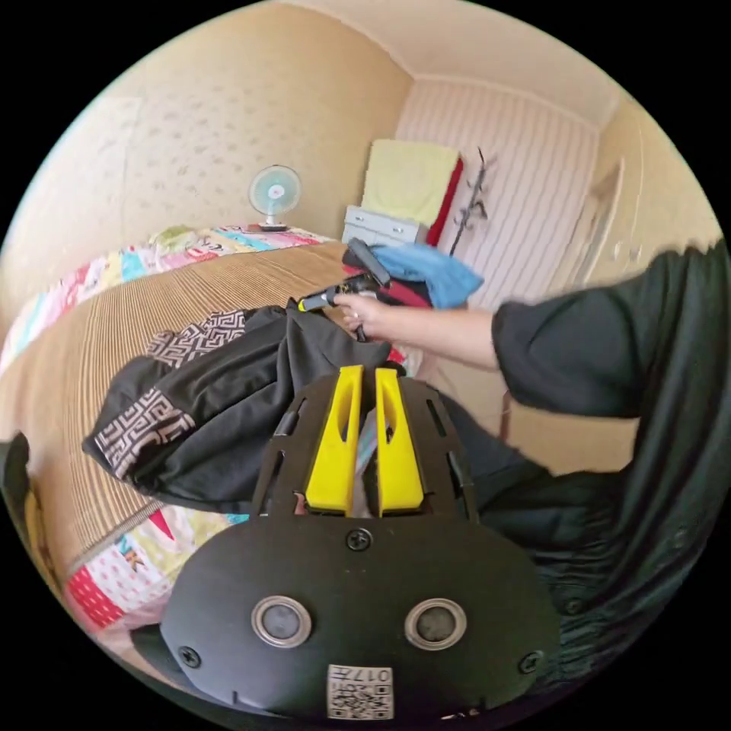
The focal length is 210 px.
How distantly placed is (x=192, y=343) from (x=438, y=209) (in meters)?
2.480

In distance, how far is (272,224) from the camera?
139.2cm

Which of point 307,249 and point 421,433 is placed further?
point 307,249

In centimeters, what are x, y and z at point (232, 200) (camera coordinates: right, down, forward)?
(-108.7, -137.8, 117.4)

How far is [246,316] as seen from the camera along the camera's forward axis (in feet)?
1.492

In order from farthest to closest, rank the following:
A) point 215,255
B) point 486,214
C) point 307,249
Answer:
point 486,214
point 307,249
point 215,255

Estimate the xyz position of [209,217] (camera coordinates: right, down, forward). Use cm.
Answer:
(-123.2, -119.9, 111.4)

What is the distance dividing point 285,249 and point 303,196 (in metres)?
1.219

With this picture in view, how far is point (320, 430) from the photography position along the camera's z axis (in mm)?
83

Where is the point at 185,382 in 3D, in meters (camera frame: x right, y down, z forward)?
(-0.298, 0.017, 0.274)

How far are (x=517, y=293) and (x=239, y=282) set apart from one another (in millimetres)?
2758

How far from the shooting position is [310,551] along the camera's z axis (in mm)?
42

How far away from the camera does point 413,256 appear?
0.605 m

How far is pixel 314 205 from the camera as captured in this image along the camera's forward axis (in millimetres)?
1799

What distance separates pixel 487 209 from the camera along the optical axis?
1.773 meters

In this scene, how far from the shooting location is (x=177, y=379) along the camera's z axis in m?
0.265

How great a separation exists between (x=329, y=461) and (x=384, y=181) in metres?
2.874

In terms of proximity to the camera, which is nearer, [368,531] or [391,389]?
[368,531]

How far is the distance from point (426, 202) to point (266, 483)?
264.3cm

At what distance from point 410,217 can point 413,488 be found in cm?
263.0

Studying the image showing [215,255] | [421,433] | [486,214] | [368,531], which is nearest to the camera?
[368,531]

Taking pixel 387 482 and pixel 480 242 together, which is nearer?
pixel 387 482

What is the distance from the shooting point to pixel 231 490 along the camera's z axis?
214 millimetres
